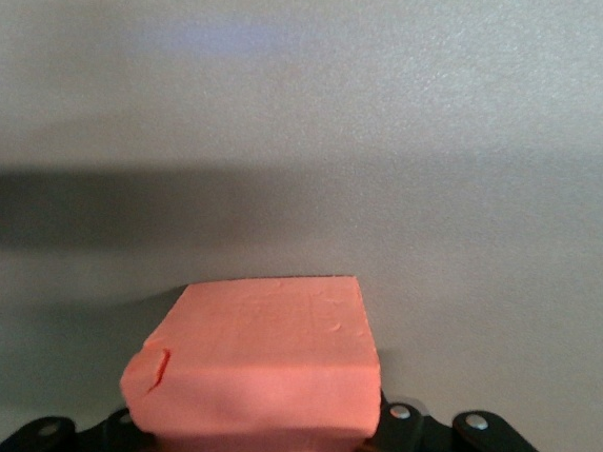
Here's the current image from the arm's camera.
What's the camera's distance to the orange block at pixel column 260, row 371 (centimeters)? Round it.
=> Looks like 9 centimeters.
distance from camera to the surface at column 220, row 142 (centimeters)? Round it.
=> Estimated at 14 centimeters.
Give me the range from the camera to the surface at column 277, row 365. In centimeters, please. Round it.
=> About 10 centimeters.
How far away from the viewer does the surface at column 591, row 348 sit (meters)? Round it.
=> That's 0.16 meters.
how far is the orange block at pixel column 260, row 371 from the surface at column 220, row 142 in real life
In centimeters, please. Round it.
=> Close to 8 centimeters.
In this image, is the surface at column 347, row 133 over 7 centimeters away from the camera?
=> Yes
